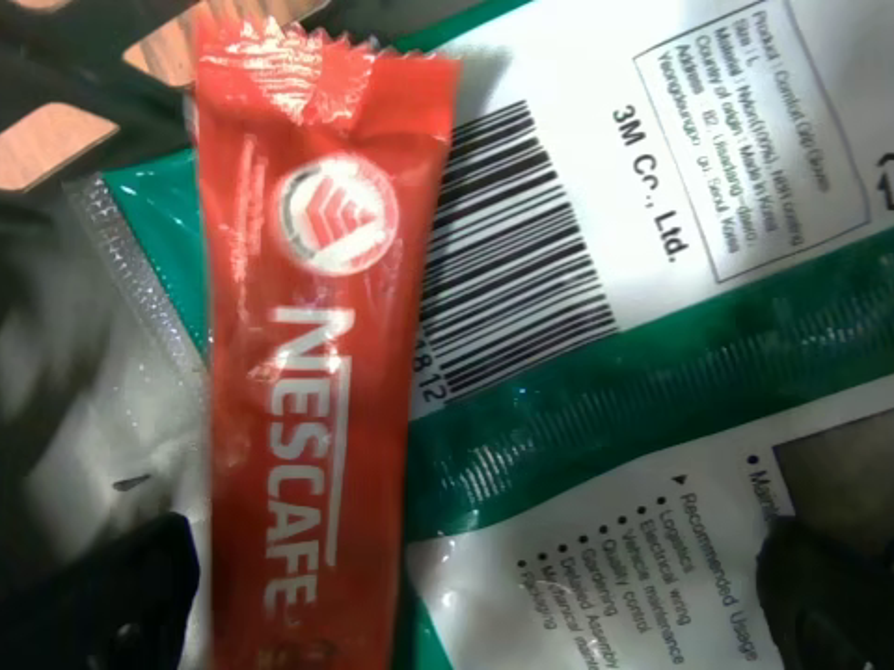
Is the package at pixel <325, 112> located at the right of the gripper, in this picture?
no

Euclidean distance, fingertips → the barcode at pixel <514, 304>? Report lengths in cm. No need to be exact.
4 cm

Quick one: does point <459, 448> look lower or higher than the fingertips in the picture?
higher

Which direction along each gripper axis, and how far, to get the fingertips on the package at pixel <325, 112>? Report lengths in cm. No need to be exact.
2 cm to the left, 6 cm up, 1 cm forward

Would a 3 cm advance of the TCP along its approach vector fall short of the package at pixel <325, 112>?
no

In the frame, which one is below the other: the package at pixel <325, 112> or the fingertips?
the fingertips

